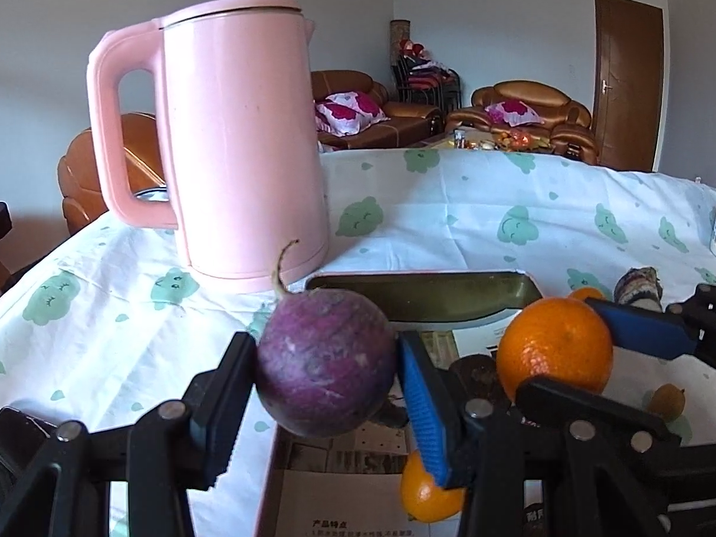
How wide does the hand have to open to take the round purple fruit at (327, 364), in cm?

4.2 centimeters

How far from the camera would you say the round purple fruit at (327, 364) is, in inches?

3.7 inches

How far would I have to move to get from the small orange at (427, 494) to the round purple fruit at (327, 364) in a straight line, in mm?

80 millimeters

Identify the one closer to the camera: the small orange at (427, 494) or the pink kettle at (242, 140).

The small orange

